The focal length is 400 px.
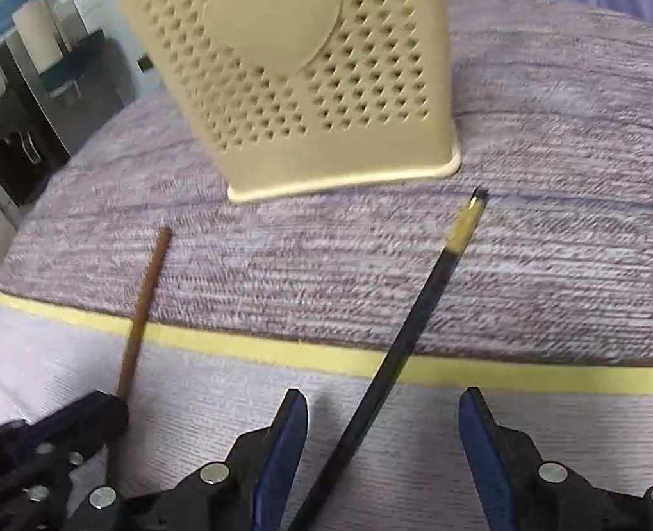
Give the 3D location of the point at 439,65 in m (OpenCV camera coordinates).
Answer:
(0.045, -0.086, 0.148)

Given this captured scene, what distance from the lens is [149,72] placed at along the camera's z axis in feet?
2.773

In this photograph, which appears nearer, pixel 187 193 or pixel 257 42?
pixel 257 42

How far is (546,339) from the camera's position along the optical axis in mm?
124

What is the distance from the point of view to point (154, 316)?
0.626 feet

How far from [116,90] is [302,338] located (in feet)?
3.457

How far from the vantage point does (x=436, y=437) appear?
11.6cm

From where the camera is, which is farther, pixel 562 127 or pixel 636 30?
pixel 636 30

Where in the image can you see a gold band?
(464, 227)

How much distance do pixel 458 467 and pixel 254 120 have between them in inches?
6.75

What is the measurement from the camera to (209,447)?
0.450ft

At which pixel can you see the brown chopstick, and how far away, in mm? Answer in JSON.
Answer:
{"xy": [142, 305], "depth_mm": 199}

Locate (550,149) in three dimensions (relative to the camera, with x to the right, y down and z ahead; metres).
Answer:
(0.120, -0.067, 0.184)

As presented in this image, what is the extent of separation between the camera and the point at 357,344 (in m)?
0.147

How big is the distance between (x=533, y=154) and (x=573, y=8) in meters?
0.331

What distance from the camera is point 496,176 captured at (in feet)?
0.596

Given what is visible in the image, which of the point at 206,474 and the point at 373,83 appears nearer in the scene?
the point at 206,474

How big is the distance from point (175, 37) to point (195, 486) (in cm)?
16.8

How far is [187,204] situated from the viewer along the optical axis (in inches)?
9.65
